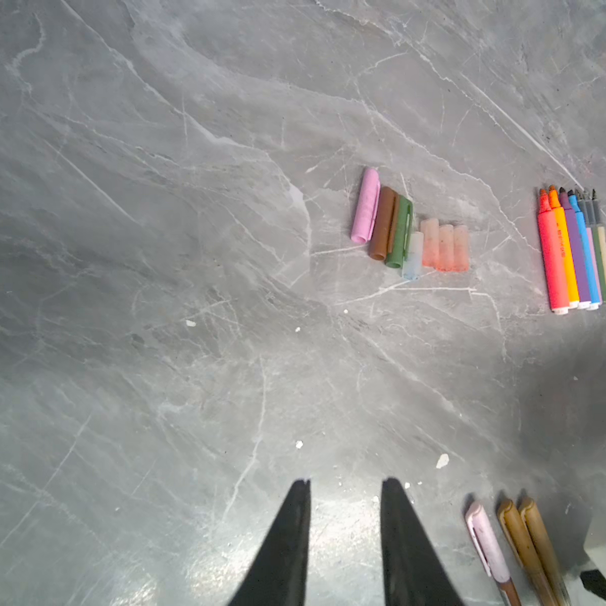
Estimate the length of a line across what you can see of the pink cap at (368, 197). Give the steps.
Actual size ≈ 6.0 cm
Edges: (359, 243), (375, 169)
Size in the image = sqrt((375 - 359)^2 + (243 - 169)^2) = 76 px
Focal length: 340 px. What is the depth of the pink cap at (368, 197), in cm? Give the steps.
Distance from the camera = focal length * actual size / size in the image = 340 * 6.0 / 76 = 26.8 cm
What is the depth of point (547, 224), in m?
0.348
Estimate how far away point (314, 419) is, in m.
0.240
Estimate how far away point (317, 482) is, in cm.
23.5
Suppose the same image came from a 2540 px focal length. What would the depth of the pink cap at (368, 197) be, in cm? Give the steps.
Distance from the camera = focal length * actual size / size in the image = 2540 * 6.0 / 76 = 200.5 cm
